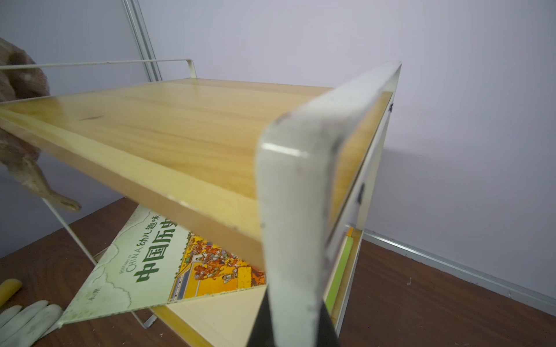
* **the book at 159,265 L/R:** left
* **axial distance tip to the book at 159,265:** 4 in
